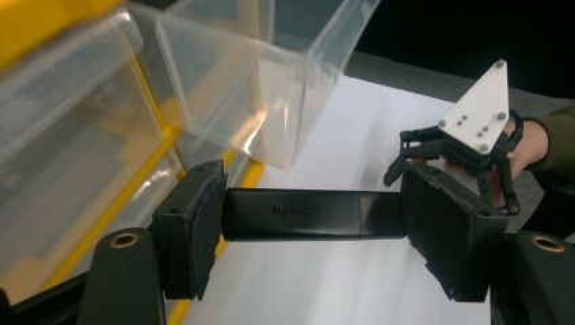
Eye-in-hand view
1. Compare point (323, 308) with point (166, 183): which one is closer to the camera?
point (166, 183)
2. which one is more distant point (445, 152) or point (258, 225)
point (445, 152)
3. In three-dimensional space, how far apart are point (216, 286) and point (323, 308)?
125 mm
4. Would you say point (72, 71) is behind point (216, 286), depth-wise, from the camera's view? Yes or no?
no
